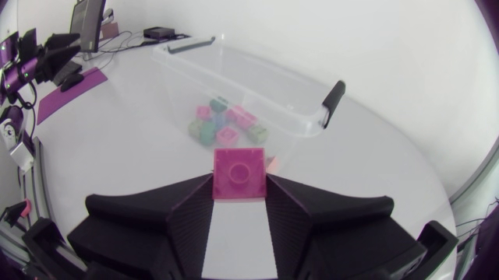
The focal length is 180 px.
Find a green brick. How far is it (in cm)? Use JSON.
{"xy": [257, 132], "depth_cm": 20.3}
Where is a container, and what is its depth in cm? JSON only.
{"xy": [246, 103], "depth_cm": 17.0}
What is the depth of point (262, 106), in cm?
16.2
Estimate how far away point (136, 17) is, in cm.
117.9
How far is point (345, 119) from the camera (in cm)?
48.4
